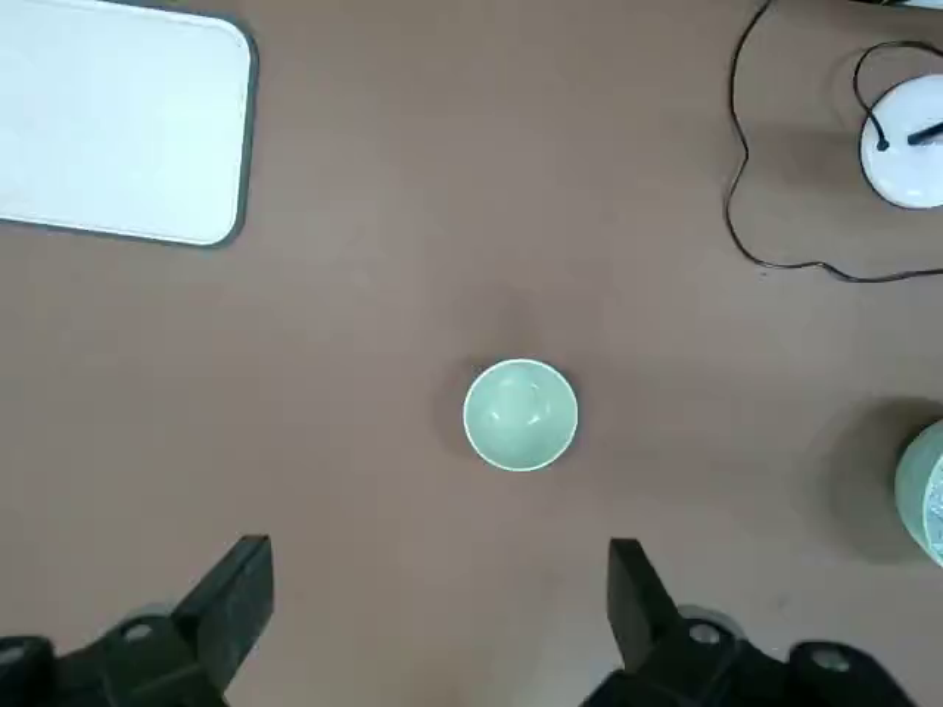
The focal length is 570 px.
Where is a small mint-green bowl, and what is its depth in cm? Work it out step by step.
Location: (519, 414)
Edge pixels: (463, 414), (578, 414)
Size in the image = 578 - 463 = 115 px
Real size: about 12.4 cm
Depth = focal length * real size / size in the image = 570 * 12.4 / 115 = 61.5 cm
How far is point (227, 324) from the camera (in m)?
0.64
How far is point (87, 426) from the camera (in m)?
0.66
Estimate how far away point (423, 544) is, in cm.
67.2
